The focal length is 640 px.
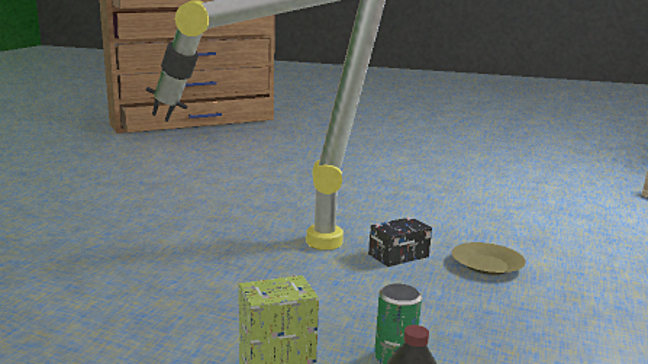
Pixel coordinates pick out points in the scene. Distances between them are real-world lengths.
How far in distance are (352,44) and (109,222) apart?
28.86 inches

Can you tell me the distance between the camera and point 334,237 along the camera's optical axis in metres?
1.444

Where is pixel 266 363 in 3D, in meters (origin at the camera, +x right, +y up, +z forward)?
(-0.080, -0.248, 0.869)

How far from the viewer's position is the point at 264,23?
246.3 centimetres

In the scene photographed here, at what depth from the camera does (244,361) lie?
901mm

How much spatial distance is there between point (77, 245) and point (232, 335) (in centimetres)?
52.7

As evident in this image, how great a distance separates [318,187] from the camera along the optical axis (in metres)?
1.407

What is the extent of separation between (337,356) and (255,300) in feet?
0.886

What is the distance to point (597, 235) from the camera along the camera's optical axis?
5.257 ft

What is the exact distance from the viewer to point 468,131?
100.90 inches

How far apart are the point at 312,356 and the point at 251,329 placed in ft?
0.342

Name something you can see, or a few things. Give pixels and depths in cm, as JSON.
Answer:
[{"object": "box", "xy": [277, 345], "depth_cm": 86.7}, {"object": "can", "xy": [395, 318], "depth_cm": 100.0}]

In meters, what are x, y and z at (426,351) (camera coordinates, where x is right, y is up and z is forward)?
(0.128, -0.212, 0.813)

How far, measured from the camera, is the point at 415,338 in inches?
31.53

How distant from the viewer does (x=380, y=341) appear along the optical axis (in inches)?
40.49
